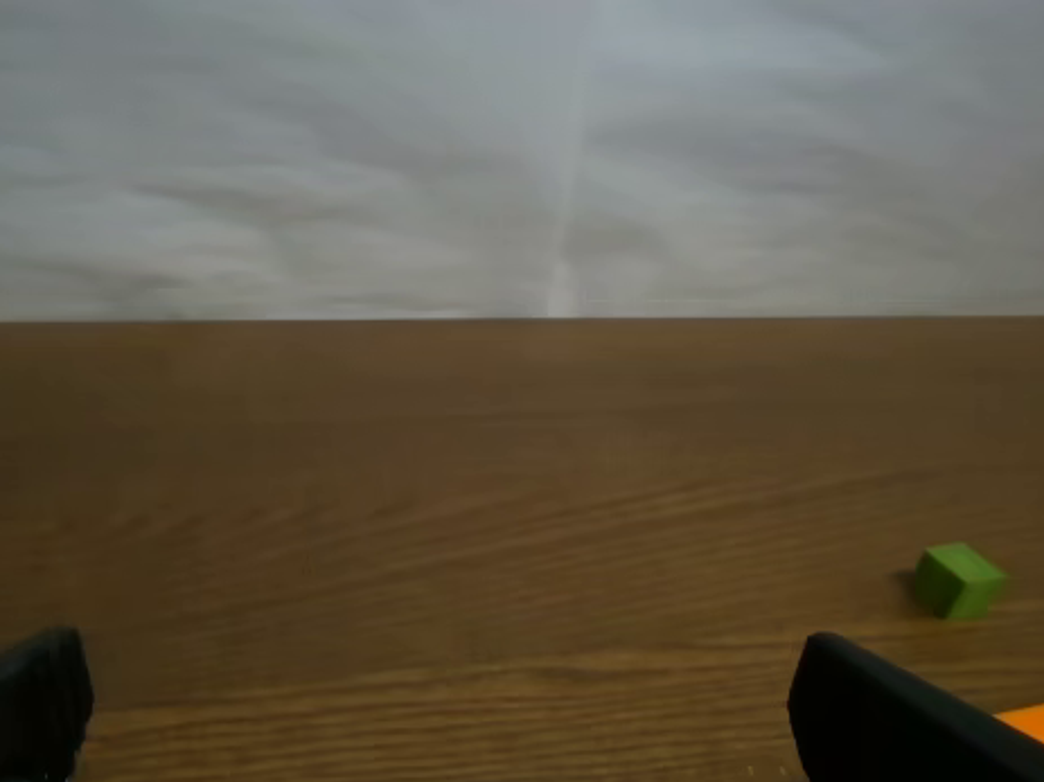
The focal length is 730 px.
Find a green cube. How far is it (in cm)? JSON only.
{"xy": [959, 582], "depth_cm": 36.1}
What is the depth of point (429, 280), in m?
0.65
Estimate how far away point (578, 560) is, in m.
0.39
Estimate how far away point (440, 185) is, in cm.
60.7
